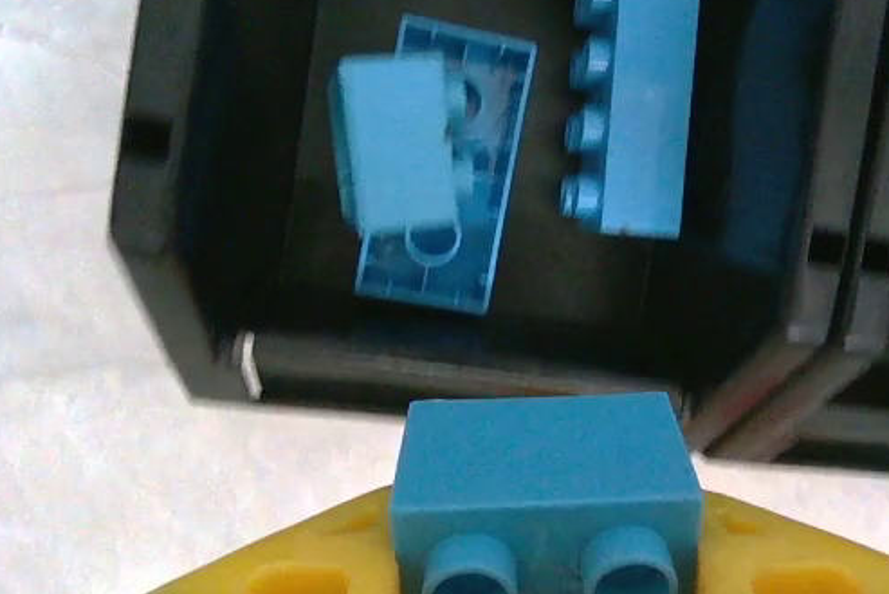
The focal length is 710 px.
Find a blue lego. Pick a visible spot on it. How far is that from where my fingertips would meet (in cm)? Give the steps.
Where the fingertips would meet: at (549, 532), depth ≈ 9.3 cm
Blue lego: at (547, 513), depth ≈ 6.8 cm
Ahead = object depth − fingertip depth = 6.8 − 9.3 = -2.5 cm
Right of the fingertips ≈ 0.0 cm
Down from the fingertips ≈ -1.1 cm
Distance = √(ahead² + right² + down²) = √((-2.5)² + 0.0² + (-1.1)²) = 2.7 cm
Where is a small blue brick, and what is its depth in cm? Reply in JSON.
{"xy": [632, 71], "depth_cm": 16.3}
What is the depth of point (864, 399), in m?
0.177
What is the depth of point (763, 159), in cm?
14.1
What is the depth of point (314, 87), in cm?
18.2
